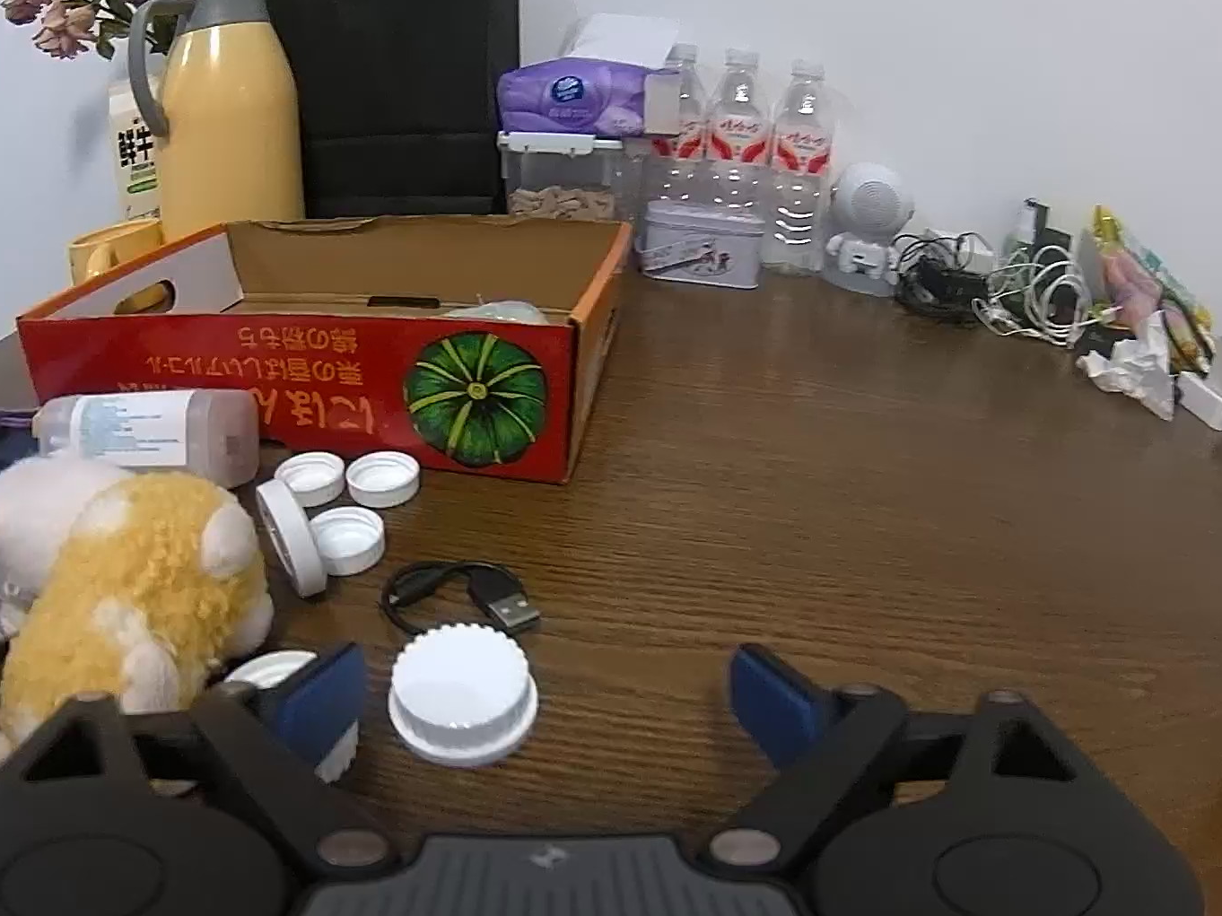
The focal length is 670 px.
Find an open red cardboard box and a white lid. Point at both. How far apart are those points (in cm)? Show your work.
Open red cardboard box: pixel (334, 375), depth ≈ 26.6 cm
White lid: pixel (463, 693), depth ≈ 16.9 cm
Gap in the image plane ≈ 12.3 cm
Depth gap = 26.6 − 16.9 = 9.7 cm
Total distance = √(gap in the image plane² + depth gap²) = √(12.3² + 9.7²) = 15.7 cm
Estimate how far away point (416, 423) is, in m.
0.274
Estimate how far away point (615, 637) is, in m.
0.208
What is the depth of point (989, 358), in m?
0.464
